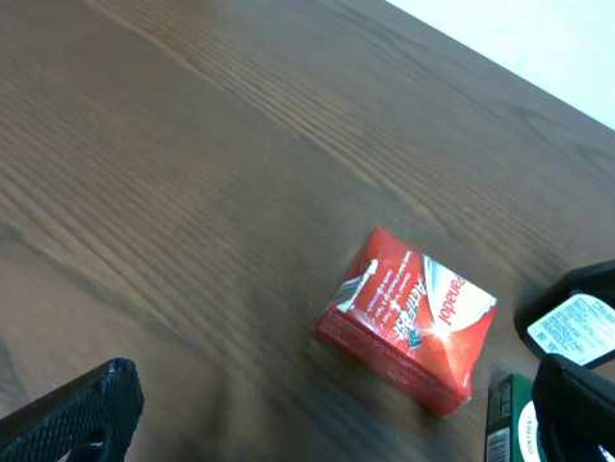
Between the spot at pixel (196, 294) and the spot at pixel (504, 188), how far is it (millimetres)? Number only.
=> 285
Between the spot at pixel (155, 288) and the spot at pixel (200, 424), how far is it (millimetres)? Number only.
=> 76
Between the spot at pixel (139, 279) and the spot at pixel (208, 268), how far is it (millimetres)? Number only.
=> 37
